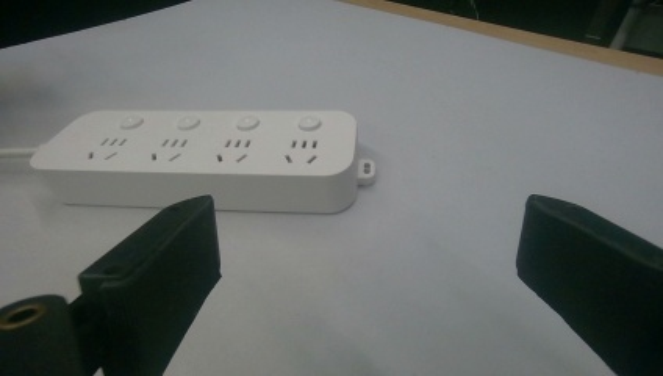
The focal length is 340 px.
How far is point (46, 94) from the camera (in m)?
0.342
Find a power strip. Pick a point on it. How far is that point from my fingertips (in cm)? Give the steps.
Where the fingertips would meet: at (357, 207), depth ≈ 11.2 cm
Power strip: at (204, 162), depth ≈ 19.9 cm
Forward = object depth - fingertip depth = 19.9 - 11.2 = 8.7 cm
Right of the fingertips ≈ -8.3 cm
Down from the fingertips ≈ -2.1 cm
Distance = √(forward² + right² + down²) = √(8.7² + (-8.3)² + (-2.1)²) = 12.2 cm
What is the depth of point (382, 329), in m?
0.154
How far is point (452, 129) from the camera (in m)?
0.265
